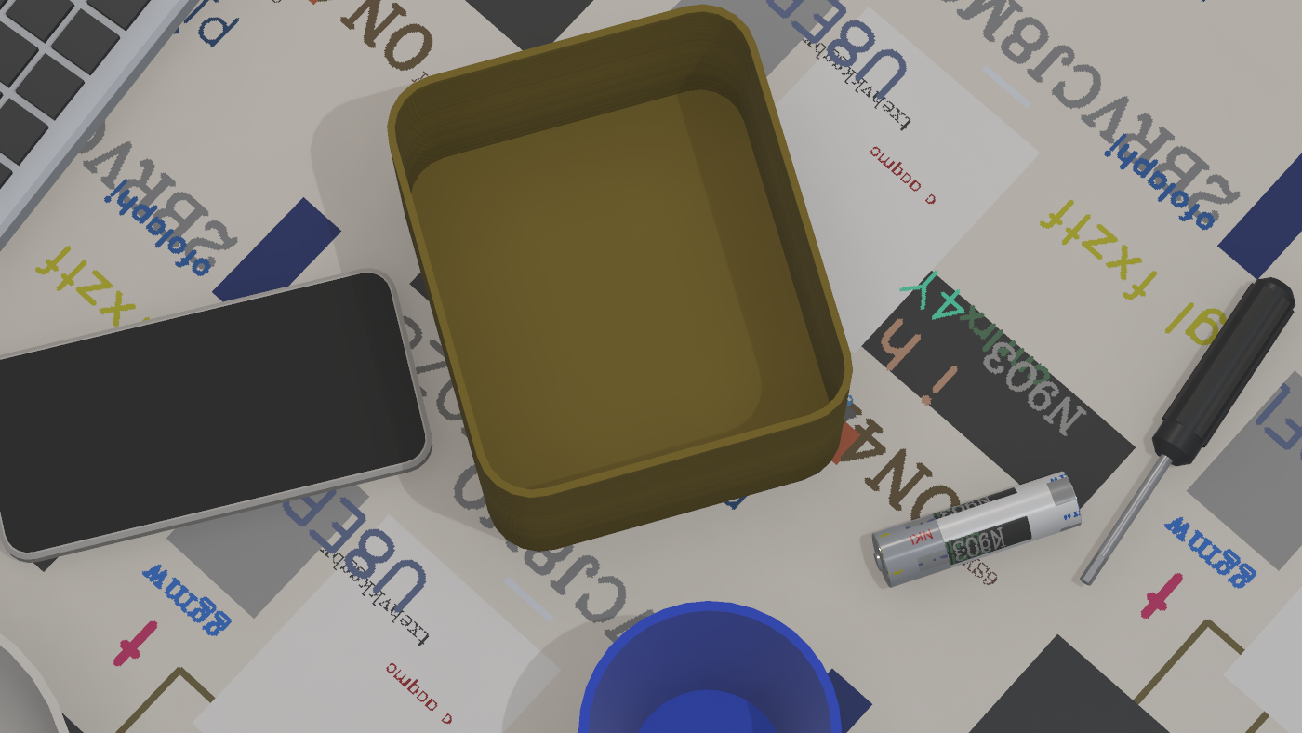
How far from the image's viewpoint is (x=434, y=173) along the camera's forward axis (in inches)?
54.07

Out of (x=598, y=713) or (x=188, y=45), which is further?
(x=188, y=45)

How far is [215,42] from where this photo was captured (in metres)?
1.39

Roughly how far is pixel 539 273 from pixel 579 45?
3.73 inches

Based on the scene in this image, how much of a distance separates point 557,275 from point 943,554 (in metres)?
0.16

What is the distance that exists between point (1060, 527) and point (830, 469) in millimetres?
77

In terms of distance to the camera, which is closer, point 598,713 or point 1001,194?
point 598,713

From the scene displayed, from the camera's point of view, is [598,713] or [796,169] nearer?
[598,713]

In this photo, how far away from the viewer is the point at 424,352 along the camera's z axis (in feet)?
4.47

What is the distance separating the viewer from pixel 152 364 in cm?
135.3

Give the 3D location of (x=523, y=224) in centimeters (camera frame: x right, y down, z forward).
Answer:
(-4.2, -4.6, 136.9)

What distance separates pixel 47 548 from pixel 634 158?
22.9 centimetres

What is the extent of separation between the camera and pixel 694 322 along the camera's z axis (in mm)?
1361

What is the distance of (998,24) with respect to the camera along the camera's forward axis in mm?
1388

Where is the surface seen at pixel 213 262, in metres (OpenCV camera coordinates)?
(-0.143, -0.034, 1.370)

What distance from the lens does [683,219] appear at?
136.9 centimetres

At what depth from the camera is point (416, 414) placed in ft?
4.42
